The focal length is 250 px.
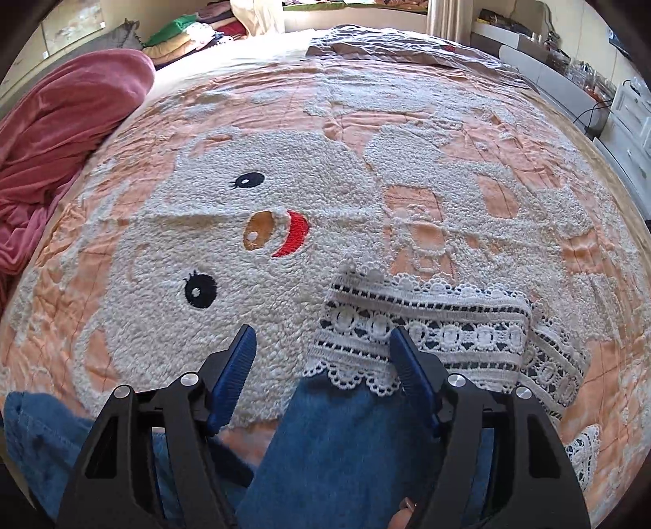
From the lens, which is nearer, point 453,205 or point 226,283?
point 226,283

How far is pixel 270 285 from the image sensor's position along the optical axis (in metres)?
0.156

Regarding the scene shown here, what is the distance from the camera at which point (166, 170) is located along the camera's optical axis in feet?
0.831

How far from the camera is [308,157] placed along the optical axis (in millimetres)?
223

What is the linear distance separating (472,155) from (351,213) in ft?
0.551

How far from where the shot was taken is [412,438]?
0.093 meters

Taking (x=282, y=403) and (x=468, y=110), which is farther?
(x=468, y=110)

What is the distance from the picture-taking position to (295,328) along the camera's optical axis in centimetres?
14.0

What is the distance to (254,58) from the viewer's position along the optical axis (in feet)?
1.800

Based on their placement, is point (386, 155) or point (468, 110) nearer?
point (386, 155)

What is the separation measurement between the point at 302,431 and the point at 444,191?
0.202 meters

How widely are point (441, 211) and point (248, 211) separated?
154 millimetres

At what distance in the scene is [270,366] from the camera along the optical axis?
130mm

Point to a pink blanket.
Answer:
[56, 134]

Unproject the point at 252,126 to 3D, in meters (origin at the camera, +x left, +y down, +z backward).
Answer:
(0.091, -0.183, -0.278)

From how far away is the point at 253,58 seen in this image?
559mm

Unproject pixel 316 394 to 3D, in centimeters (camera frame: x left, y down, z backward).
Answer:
(0.3, 6.1, -10.9)

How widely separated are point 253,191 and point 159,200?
11.7cm
